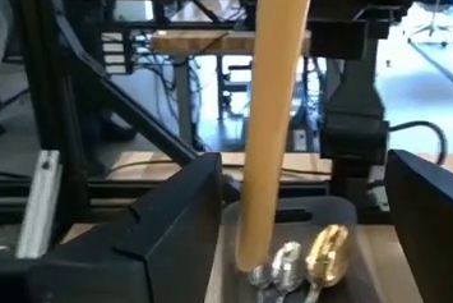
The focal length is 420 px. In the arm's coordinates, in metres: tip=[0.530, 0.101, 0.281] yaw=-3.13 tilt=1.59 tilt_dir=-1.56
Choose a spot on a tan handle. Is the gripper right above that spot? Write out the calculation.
Tan handle: at (276, 68)
Spot straight below the gripper: (313, 174)
Offset right in the picture ~ -0.008 m
Offset up in the picture ~ -0.020 m (as if seen from straight overhead; perspective puts the point's pixel above the landing spot)
Picture right, in the arm's axes = (cos(yaw), sin(yaw)) = (cos(-3.13), sin(-3.13)) = (-1.000, -0.012)
Picture up, in the arm's axes = (-sin(yaw), cos(yaw)) = (0.012, -1.000)
Move = offset right * picture right + offset up * picture up = -0.008 * (-1.000, -0.012) + (-0.020) * (0.012, -1.000) = (0.008, 0.020) m
Goal = tip + move = (0.530, 0.101) + (0.008, 0.020) = (0.538, 0.121) m
Length of the move = sqrt(0.008**2 + 0.020**2) = 0.022 m
Lined up (within 0.02 m)? 0.022 >= 0.02, so no
